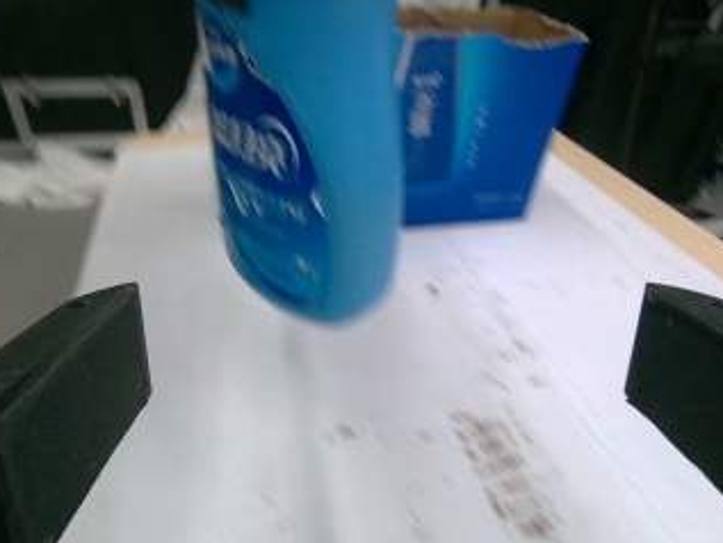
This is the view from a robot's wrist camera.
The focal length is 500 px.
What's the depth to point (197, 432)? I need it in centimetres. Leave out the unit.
26.3
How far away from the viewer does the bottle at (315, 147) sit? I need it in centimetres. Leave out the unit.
14.8
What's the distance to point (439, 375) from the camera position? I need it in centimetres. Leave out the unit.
30.9
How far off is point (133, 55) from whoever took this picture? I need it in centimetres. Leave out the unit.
166.9
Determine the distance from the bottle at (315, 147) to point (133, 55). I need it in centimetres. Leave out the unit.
184.7
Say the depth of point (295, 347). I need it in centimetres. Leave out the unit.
31.8
